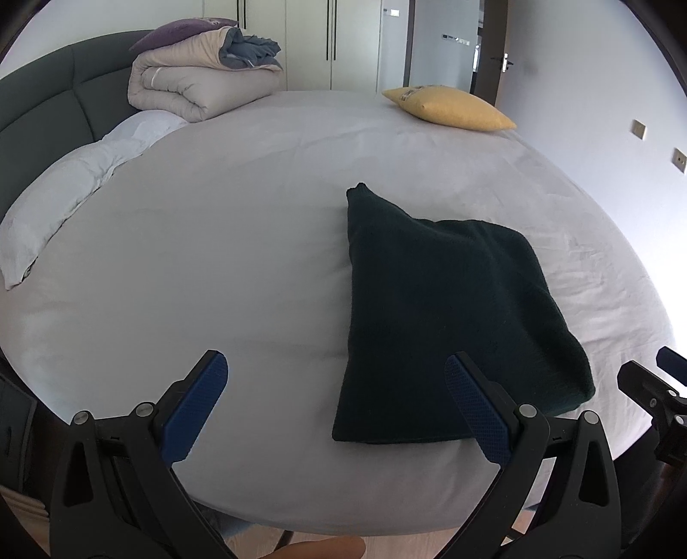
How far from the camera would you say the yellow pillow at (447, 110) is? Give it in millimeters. Approx. 706 mm.
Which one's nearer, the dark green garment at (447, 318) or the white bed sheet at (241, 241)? The dark green garment.
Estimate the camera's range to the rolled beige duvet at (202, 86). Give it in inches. Approx. 30.0 in.
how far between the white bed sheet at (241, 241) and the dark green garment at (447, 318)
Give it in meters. Approx. 0.265 m.
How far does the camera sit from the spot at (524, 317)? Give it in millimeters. Approx. 189 mm.
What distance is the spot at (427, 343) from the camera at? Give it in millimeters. Approx. 173 mm.
